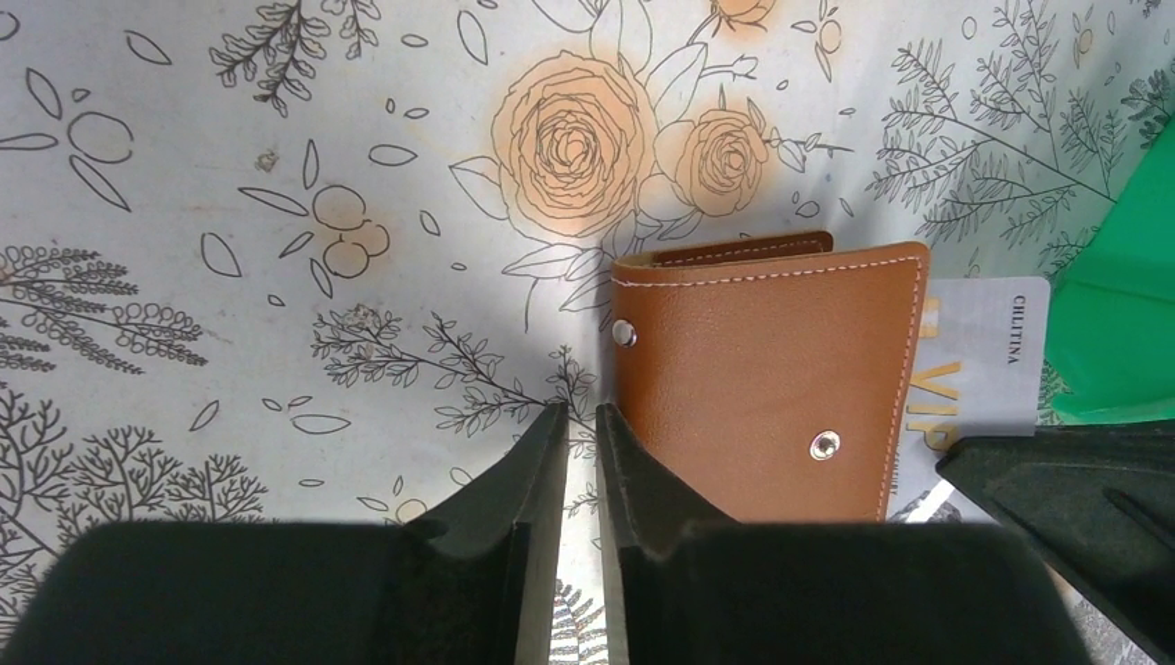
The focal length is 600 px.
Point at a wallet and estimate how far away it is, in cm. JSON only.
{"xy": [765, 329], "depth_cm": 13.6}
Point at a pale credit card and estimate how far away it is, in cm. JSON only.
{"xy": [985, 315], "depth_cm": 14.8}
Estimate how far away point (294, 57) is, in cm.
10.2
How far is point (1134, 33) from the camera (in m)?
0.208
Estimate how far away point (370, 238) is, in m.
0.117
